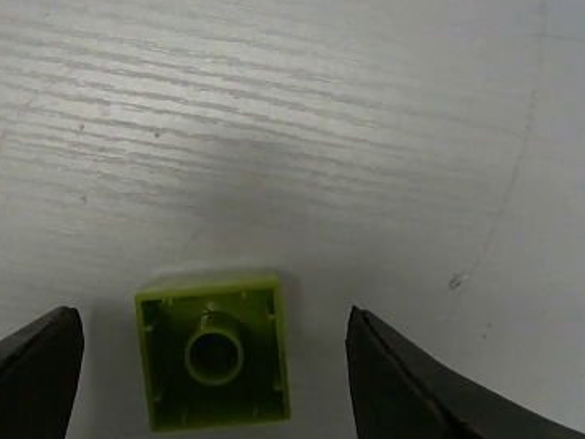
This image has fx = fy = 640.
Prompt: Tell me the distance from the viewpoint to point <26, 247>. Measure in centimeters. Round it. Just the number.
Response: 15

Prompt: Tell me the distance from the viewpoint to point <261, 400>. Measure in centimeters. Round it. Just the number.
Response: 14

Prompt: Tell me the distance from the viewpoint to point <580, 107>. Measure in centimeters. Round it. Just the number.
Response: 16

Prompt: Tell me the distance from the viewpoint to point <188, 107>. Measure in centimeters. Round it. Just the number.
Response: 16

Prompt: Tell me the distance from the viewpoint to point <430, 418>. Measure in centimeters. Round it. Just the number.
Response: 9

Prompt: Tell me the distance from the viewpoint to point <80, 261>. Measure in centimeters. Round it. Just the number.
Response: 16

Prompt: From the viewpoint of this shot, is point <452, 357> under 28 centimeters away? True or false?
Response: True.

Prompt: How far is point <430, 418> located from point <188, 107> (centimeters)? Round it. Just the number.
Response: 10

